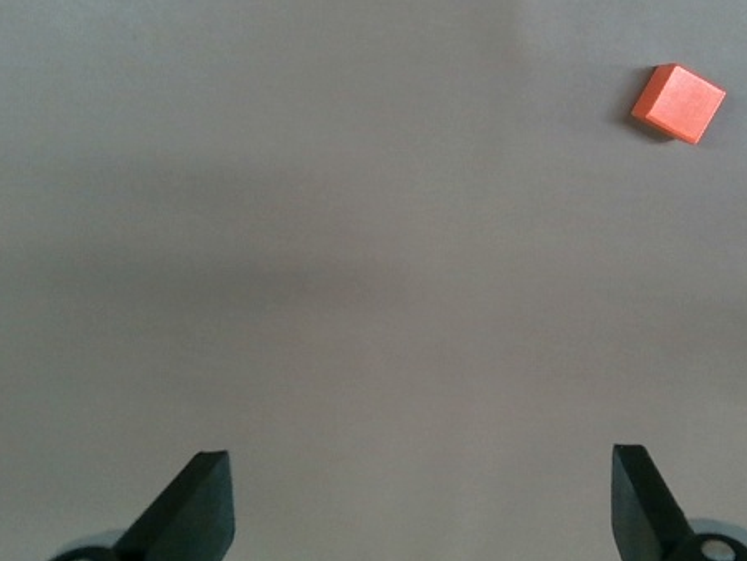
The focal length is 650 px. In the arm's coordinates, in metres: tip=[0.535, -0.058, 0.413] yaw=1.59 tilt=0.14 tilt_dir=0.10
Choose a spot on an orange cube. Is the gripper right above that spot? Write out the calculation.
Orange cube: pixel (678, 102)
Going straight down, the gripper lands at: (449, 181)
Gap right in the picture ~ 0.186 m
Gap up in the picture ~ 0.068 m
Picture right, in the arm's axes = (cos(yaw), sin(yaw)) = (cos(1.59), sin(1.59)) = (-0.019, 1.000)
Picture up, in the arm's axes = (-sin(yaw), cos(yaw)) = (-1.000, -0.019)
Move = gap right * picture right + gap up * picture up = 0.186 * (-0.019, 1.000) + 0.068 * (-1.000, -0.019) = (-0.072, 0.185) m
Goal = tip + move = (0.535, -0.058) + (-0.072, 0.185) = (0.463, 0.127) m
Distance to move = sqrt((-0.072)**2 + 0.185**2) = 0.199 m
Lined up (within 0.02 m)? 0.199 >= 0.02, so no
